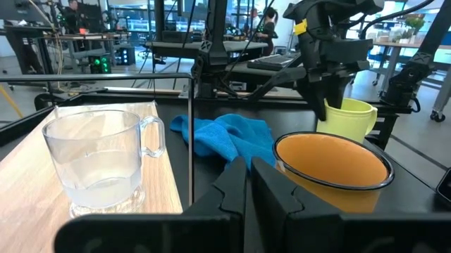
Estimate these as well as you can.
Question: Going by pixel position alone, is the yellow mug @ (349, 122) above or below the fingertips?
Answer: above

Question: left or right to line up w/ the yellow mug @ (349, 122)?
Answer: right

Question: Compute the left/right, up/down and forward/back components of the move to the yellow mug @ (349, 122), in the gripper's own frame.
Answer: right: 0.198 m, then down: 0.067 m, then forward: 0.273 m

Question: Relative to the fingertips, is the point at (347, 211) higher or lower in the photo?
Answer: lower

